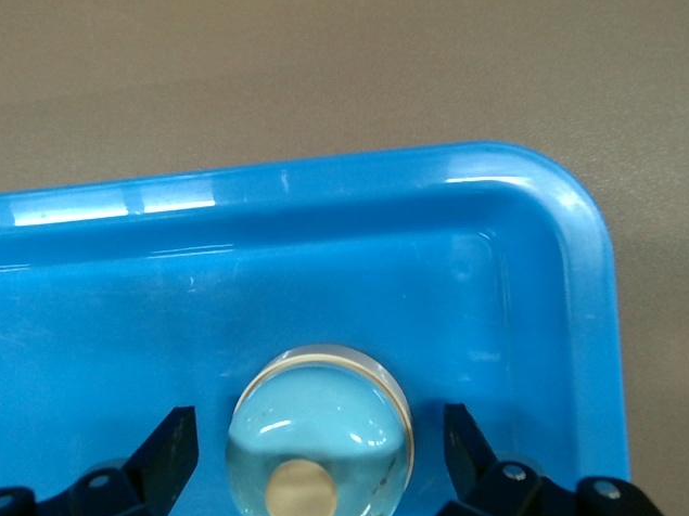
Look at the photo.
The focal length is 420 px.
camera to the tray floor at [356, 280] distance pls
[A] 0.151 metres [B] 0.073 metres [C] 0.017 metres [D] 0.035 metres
A
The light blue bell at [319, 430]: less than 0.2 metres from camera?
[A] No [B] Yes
B
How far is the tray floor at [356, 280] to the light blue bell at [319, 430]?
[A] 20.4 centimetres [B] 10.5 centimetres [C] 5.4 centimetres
C
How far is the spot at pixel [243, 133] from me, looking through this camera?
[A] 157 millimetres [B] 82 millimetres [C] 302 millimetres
A
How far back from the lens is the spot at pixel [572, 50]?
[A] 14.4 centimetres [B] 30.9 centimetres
A
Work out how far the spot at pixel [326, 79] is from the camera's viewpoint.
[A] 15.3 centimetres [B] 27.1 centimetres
A
